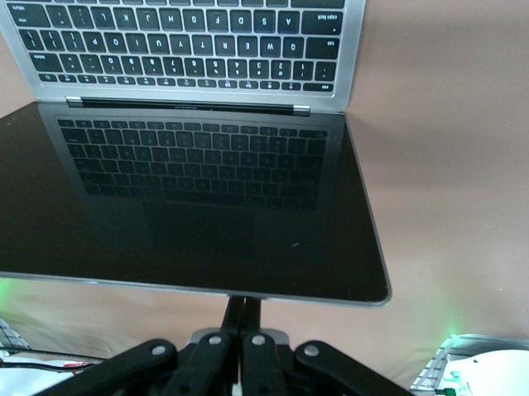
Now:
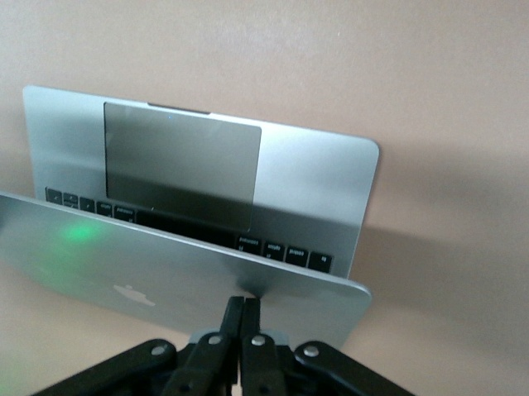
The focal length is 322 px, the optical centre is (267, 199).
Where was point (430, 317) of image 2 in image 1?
[455, 12]
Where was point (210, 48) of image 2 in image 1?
out of view
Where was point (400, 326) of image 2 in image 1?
[422, 33]
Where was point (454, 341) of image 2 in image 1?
[476, 36]
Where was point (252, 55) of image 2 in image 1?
out of view
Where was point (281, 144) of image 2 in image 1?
out of view
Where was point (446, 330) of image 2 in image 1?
[470, 24]
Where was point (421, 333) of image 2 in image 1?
[444, 36]
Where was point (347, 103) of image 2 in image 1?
out of view
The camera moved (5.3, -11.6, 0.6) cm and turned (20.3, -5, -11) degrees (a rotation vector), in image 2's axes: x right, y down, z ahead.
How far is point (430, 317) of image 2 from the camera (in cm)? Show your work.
Match in image 1: (455, 12)
Lens distortion: small
Corrected for the turn = (455, 12) rotated by (-20.3, 5, 11) degrees = (492, 174)
Parallax in y = 174 − 317 = -143 px
Pixels from centre = 174 − 199 = -25 px
Depth = (focal length × move down − pixels from centre × move ahead) ÷ parallax = (322 × (-11.6) − (-25) × 0.6) ÷ (-143) = (-3735.2 − (-15)) ÷ (-143) = -3720.2 ÷ (-143) = 26.0 cm
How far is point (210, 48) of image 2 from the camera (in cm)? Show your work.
Match in image 1: out of view, so can't triangulate
Estimated depth ≈ 23.5 cm
